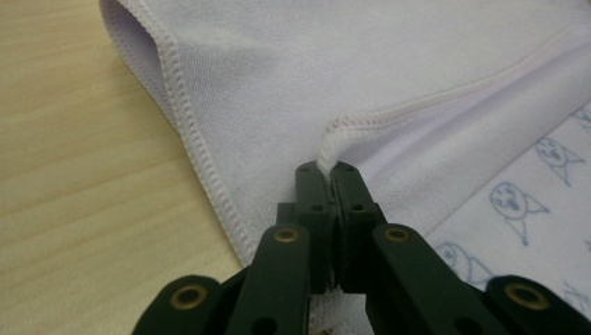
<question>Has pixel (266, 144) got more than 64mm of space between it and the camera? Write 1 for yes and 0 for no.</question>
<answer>1</answer>
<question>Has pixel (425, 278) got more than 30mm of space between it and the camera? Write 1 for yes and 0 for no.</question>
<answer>1</answer>
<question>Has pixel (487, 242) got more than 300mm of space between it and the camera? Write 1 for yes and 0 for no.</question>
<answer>0</answer>
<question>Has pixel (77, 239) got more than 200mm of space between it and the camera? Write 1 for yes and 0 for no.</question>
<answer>0</answer>
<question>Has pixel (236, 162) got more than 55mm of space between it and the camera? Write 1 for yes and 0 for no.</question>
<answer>1</answer>
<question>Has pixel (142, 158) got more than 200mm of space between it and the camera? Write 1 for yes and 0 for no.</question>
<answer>0</answer>
